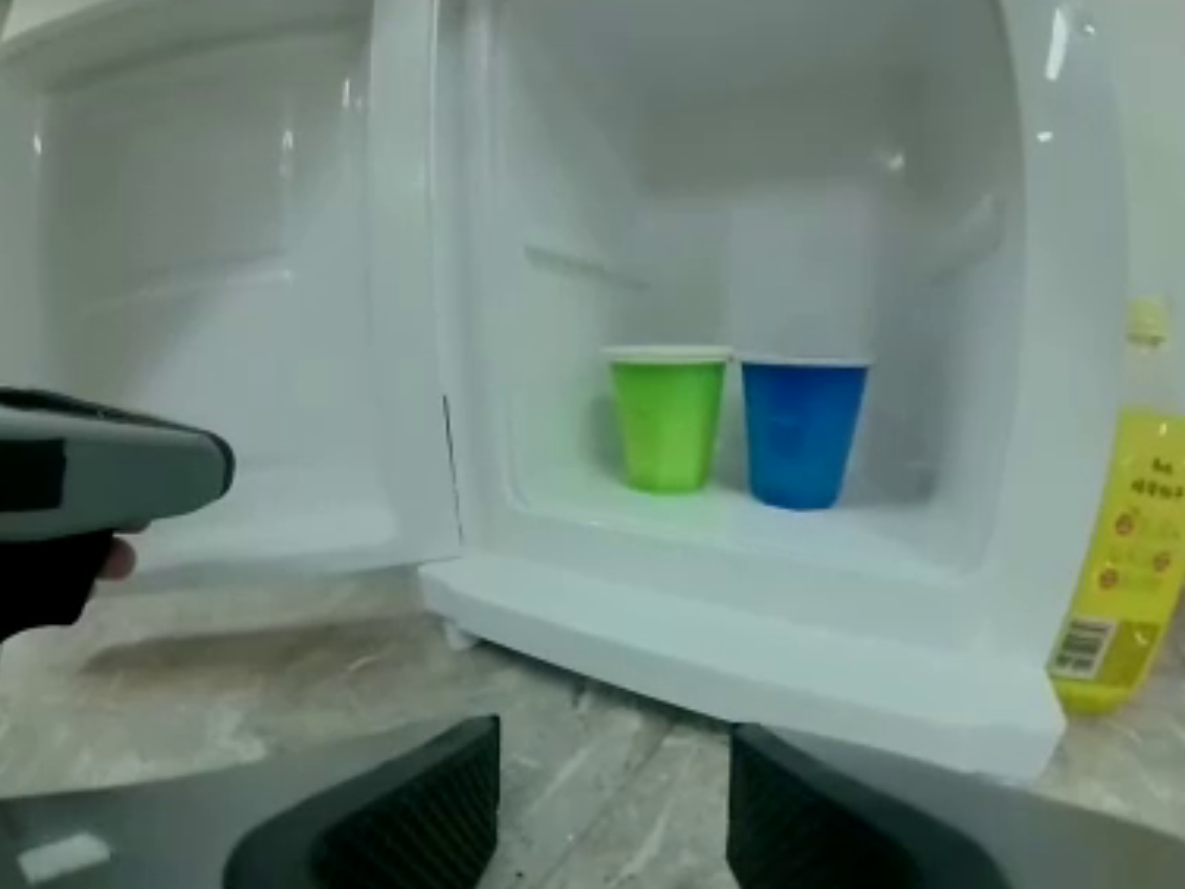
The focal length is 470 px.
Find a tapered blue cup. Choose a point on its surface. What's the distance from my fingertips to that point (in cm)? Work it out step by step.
Where the fingertips would meet: pixel (593, 718), depth ≈ 10.7 cm
Tapered blue cup: pixel (803, 406), depth ≈ 22.0 cm
Ahead = object depth - fingertip depth = 22.0 - 10.7 = 11.3 cm
Right of the fingertips ≈ 9.4 cm
Down from the fingertips ≈ -9.5 cm
Total distance = sqrt(ahead^2 + right^2 + down^2) = sqrt(11.3^2 + 9.4^2 + (-9.5)^2) = 17.5 cm
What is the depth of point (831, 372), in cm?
21.0
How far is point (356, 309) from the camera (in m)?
0.23
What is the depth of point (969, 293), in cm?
20.1
